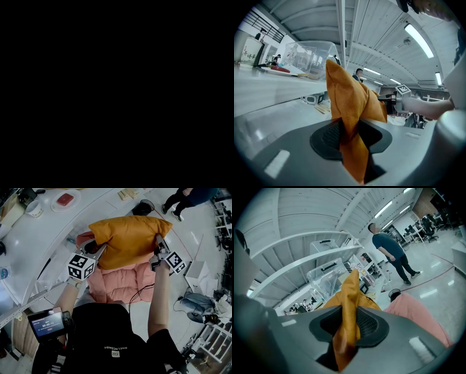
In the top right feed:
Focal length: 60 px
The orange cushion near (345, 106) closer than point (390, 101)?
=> yes
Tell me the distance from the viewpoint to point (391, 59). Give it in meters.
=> 2.042 meters or so.
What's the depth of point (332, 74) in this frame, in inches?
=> About 3.8 inches from the camera.
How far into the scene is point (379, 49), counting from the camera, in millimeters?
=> 1805 millimeters, roughly.
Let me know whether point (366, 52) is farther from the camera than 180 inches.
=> no
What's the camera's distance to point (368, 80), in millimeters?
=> It's roughly 4830 millimeters from the lens.
